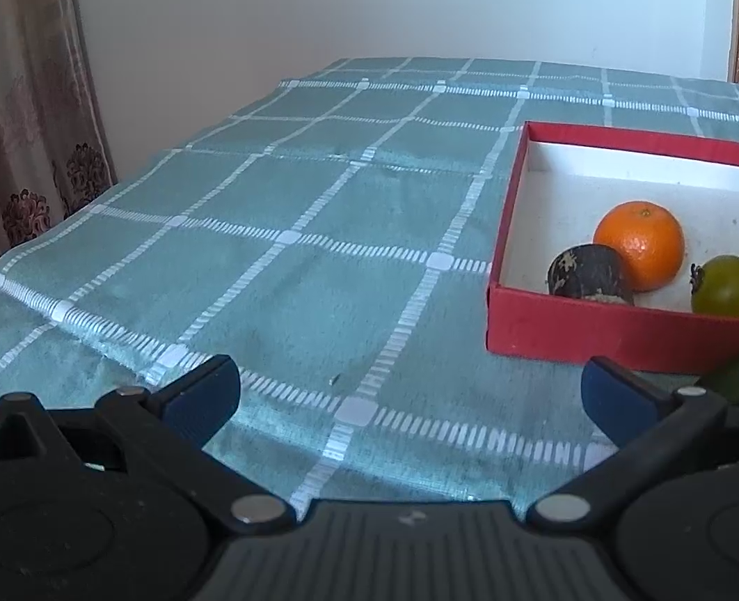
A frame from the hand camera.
Distance from the surface at (311,426) to the surface at (456,379)?
A. 11.9 cm
B. 1.3 cm
C. 2.8 cm
D. 5.8 cm
D.
which of the surface at (456,379) and the surface at (610,203) does the camera see from farther away
A. the surface at (456,379)
B. the surface at (610,203)
B.
Distance from camera to the surface at (574,331): does it exceed 36 cm?
A. Yes
B. No
B.
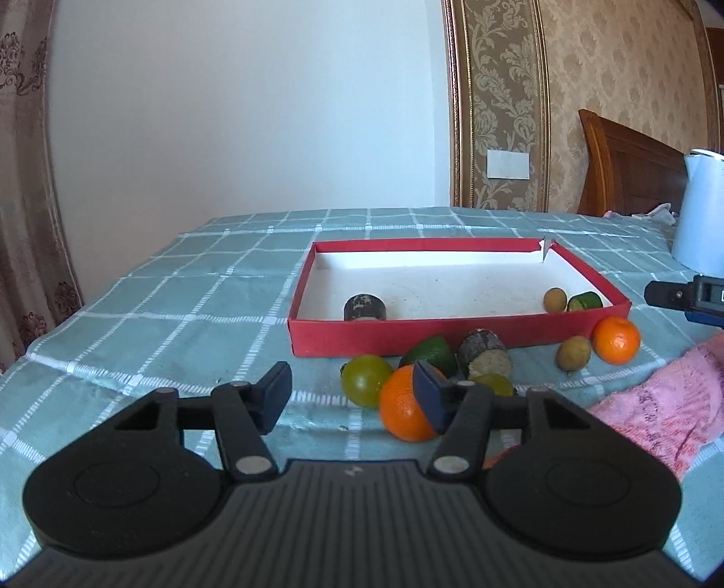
Distance from the surface at (432,286) to the surface at (136,469)?
A. 67.0 cm
B. 33.4 cm
C. 47.3 cm
B.
which of the surface at (432,286) and the surface at (178,352) does the camera see from farther away
A. the surface at (432,286)
B. the surface at (178,352)
A.
Distance from camera to the surface at (315,187): does it exceed 200 cm?
A. Yes
B. No
B.
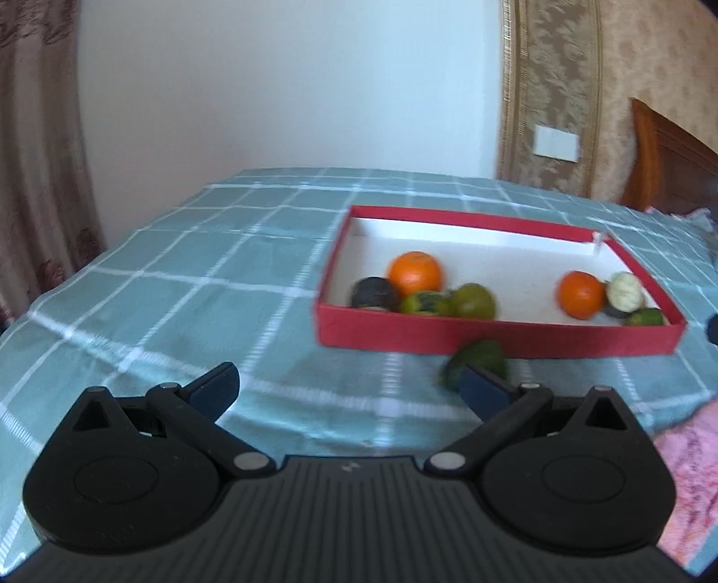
Distance from the surface at (267,363) to the surface at (306,30)?
A. 84.9 cm
B. 390.4 cm
C. 182.1 cm
D. 837.2 cm
A.
which of the surface at (259,315) and the surface at (545,72) does the camera see from farther away
A. the surface at (259,315)
B. the surface at (545,72)
B.
Distance from camera to the surface at (306,30): does it exceed 130 cm?
A. Yes
B. No
B.
